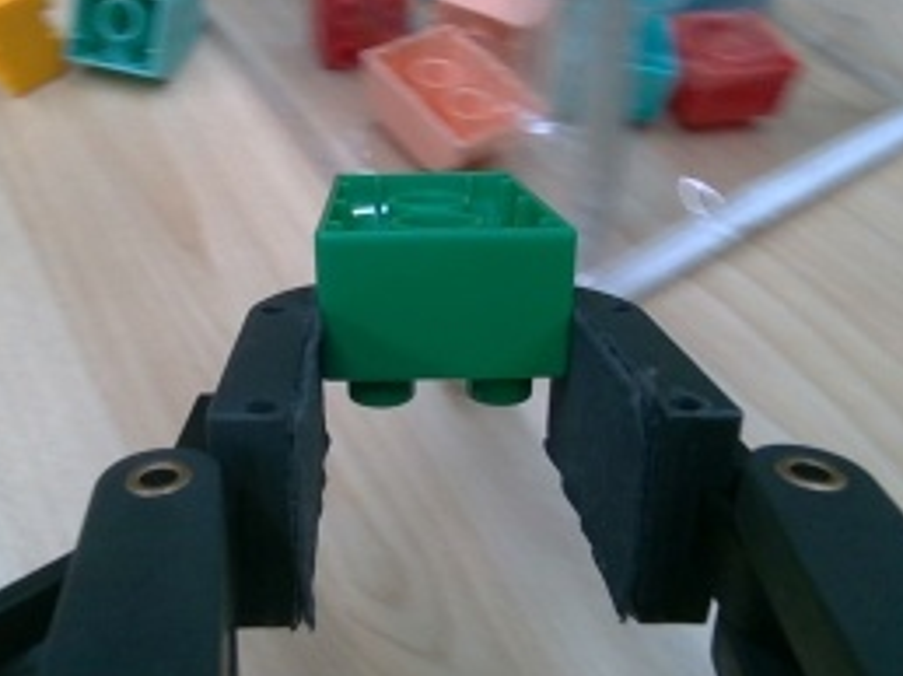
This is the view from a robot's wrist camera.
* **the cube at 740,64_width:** 3.4 centimetres
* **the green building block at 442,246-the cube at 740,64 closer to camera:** the green building block
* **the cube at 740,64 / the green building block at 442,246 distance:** 18.3 centimetres
